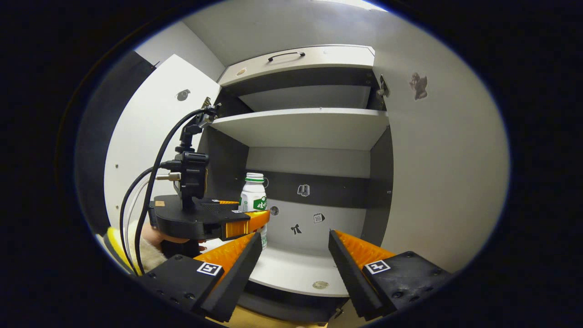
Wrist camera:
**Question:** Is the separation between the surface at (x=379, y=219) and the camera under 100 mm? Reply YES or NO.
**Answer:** NO.

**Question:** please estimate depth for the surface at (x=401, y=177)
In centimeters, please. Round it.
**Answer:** Approx. 17 cm.

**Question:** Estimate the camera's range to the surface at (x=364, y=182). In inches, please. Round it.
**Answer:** Approx. 17 in.

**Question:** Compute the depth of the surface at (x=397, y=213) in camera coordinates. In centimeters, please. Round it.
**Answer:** Approx. 16 cm.

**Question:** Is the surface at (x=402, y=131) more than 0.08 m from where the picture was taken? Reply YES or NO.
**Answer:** YES.

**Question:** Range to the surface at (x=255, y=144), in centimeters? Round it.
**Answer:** Approx. 55 cm.

